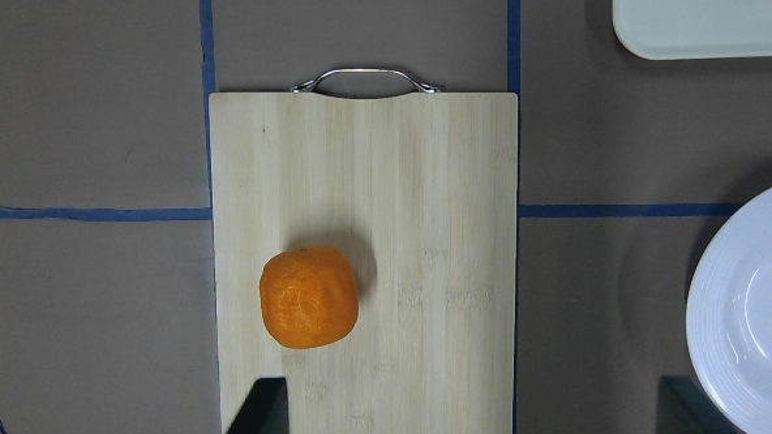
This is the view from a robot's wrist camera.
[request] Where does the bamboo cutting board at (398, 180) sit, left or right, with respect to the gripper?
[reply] Left.
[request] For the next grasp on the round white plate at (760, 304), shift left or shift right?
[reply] Right.
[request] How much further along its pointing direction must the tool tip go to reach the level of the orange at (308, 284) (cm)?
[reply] Approx. 25.5cm.
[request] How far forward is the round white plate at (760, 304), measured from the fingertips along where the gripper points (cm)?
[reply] Approx. 30.7cm.
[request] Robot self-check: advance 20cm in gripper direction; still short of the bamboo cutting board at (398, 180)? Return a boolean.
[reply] True
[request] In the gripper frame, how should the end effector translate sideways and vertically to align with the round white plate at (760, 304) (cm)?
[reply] 25.1cm to the right; 7.7cm down.
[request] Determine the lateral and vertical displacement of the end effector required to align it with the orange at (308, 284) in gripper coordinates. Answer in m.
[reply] 0.092m to the left; 0.047m down.
